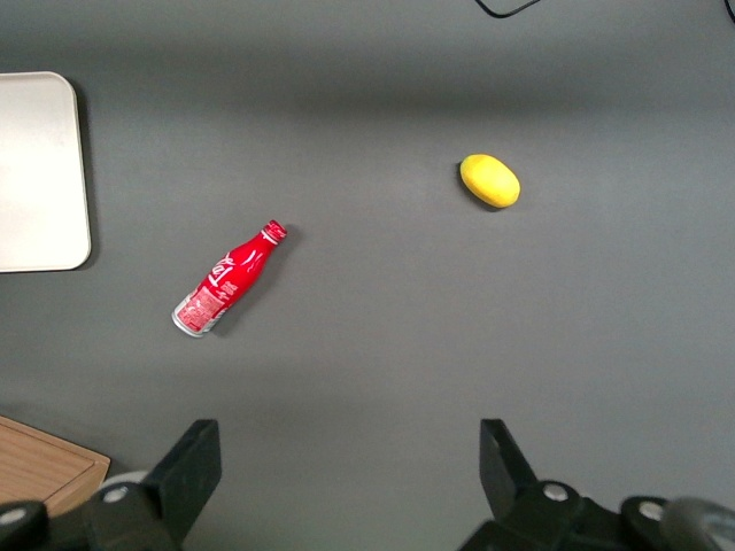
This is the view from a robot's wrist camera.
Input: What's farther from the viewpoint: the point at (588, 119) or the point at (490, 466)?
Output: point at (588, 119)
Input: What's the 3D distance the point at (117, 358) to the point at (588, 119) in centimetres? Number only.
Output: 68
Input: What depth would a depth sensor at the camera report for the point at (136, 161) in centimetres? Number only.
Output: 57
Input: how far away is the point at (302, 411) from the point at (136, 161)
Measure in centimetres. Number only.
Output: 39
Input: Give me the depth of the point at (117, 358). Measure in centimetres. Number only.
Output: 60
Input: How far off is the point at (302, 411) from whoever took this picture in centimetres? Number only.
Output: 62
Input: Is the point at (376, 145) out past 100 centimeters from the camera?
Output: No
